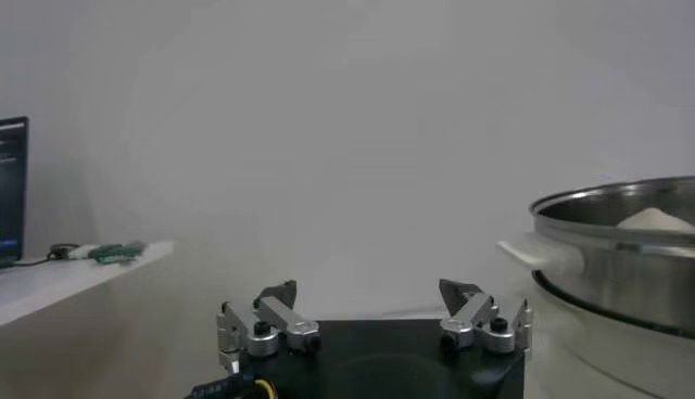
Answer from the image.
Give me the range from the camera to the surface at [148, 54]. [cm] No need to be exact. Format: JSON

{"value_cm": 68}

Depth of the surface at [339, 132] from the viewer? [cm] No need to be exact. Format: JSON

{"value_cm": 66}

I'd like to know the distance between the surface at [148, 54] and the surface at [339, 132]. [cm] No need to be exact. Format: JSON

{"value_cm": 40}

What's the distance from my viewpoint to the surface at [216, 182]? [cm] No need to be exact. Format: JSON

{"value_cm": 70}

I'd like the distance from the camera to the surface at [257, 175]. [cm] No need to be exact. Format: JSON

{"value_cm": 69}

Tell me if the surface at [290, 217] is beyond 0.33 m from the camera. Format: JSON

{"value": true}

